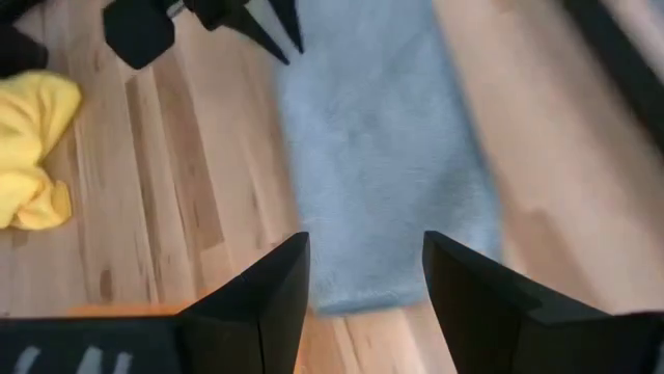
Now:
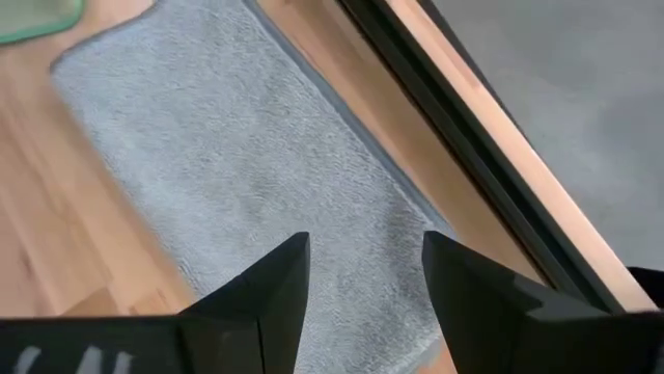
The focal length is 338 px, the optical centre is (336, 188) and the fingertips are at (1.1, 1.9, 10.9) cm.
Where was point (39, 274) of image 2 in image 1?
[262, 209]
